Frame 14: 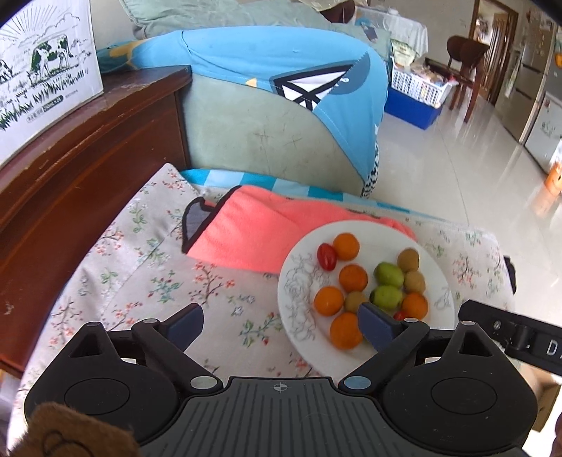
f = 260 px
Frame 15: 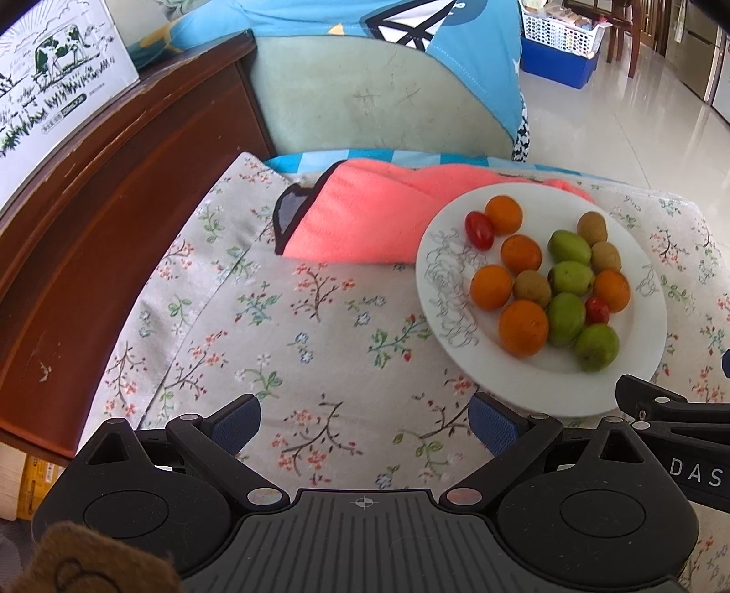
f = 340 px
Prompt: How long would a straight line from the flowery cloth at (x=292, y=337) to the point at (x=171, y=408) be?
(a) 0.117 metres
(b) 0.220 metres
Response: a

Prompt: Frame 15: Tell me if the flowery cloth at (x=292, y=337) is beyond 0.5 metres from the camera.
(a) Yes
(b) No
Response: b

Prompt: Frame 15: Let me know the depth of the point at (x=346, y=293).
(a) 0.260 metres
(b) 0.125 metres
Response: a

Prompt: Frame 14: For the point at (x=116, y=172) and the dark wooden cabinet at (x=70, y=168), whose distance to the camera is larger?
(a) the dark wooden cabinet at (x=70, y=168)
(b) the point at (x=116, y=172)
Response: b

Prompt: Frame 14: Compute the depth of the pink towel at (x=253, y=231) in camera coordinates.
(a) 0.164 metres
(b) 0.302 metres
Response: b

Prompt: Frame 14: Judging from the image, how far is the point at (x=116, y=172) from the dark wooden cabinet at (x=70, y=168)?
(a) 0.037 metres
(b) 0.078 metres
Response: b

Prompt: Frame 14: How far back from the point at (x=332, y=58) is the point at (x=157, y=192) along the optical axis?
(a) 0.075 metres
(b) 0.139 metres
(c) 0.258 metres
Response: a

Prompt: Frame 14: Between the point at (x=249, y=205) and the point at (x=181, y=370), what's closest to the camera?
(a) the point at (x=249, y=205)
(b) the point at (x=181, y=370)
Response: b

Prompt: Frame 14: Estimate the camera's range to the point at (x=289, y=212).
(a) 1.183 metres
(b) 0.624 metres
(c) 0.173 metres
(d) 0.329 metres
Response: d

